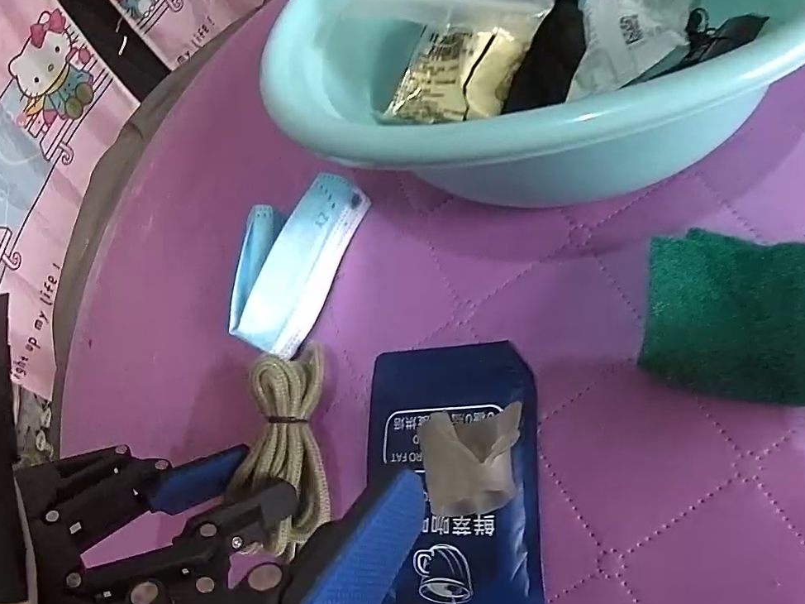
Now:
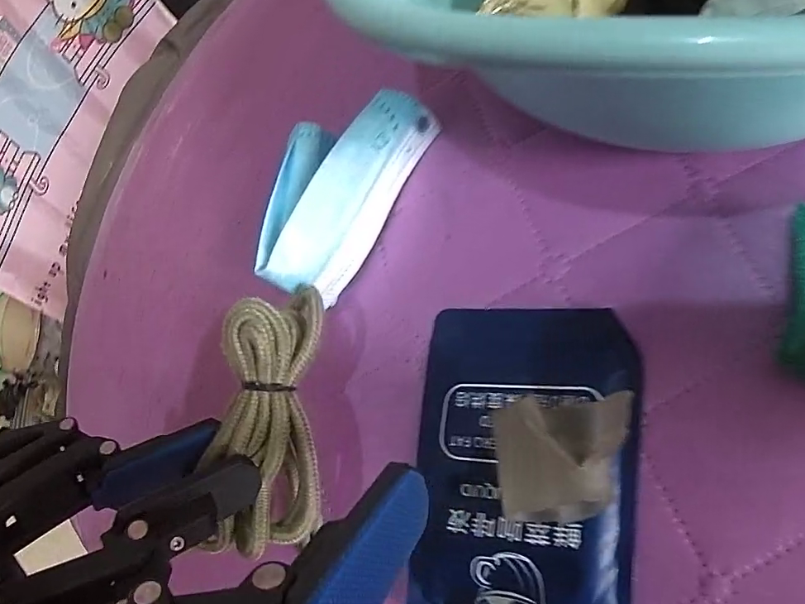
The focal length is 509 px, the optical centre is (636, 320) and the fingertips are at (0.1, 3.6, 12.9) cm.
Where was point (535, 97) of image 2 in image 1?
[439, 178]
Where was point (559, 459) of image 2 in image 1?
[466, 459]
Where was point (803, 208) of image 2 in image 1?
[657, 240]
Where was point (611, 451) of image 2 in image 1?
[506, 449]
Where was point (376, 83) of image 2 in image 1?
[315, 169]
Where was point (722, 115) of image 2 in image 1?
[589, 173]
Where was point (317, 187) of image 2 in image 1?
[274, 260]
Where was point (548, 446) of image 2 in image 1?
[458, 449]
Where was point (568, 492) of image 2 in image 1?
[475, 484]
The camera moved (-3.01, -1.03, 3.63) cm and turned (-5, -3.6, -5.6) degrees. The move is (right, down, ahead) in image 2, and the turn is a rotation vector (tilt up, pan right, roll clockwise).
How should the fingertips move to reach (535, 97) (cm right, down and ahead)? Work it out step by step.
Same point in image 1: (439, 178)
Lens distortion: too large to triangulate
Depth ~ 14.8 cm
Right of the camera ~ -3.2 cm
Down from the camera ~ -7.1 cm
Offset = (right, down, depth) - fingertips = (-3.2, -7.1, 14.8) - (0.1, 3.6, 12.9) = (-3.3, -10.7, 1.9) cm
Is that point where the fingertips would close? no
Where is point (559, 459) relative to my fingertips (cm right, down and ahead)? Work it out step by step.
Same point in image 1: (466, 459)
Lens distortion: too large to triangulate
Depth ~ 13.4 cm
Right of the camera ~ -2.1 cm
Down from the camera ~ 3.8 cm
Offset = (right, down, depth) - fingertips = (-2.1, 3.8, 13.4) - (0.1, 3.6, 12.9) = (-2.2, 0.2, 0.5) cm
Is that point where the fingertips would close? maybe
